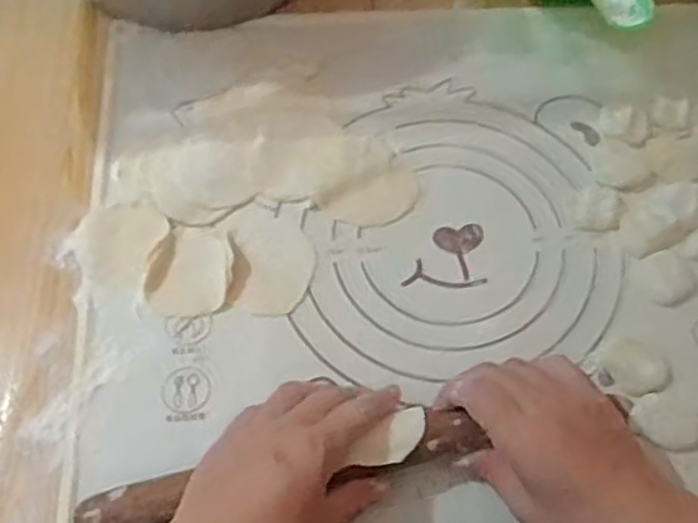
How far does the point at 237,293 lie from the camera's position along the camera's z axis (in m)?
0.484

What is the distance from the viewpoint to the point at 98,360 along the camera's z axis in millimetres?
467

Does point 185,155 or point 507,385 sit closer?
point 507,385

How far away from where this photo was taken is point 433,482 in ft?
1.404

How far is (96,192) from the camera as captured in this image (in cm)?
52.7

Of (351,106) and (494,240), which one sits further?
(351,106)

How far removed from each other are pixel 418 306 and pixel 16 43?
14.42 inches

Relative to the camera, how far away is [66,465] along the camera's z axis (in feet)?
1.435

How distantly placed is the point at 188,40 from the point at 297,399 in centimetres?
30.9

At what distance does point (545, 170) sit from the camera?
1.717 feet

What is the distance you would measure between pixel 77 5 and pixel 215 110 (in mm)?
152

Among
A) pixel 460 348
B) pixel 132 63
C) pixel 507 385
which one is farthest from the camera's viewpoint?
pixel 132 63

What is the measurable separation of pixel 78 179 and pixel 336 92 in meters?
0.191

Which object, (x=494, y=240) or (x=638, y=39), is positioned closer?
(x=494, y=240)

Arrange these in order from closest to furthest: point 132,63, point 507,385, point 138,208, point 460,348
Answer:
point 507,385, point 460,348, point 138,208, point 132,63

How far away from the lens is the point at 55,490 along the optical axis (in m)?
0.430

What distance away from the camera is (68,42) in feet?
1.931

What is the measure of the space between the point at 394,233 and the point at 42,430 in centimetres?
25.2

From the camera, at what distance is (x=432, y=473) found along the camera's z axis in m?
0.430

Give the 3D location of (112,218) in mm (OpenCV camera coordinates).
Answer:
(-158, -28, 517)

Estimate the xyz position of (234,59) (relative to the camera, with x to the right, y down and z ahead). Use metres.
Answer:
(-0.083, -0.147, 0.570)

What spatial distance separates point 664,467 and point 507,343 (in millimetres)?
120

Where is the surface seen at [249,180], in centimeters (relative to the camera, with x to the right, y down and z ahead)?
(-6.6, -5.4, 51.7)
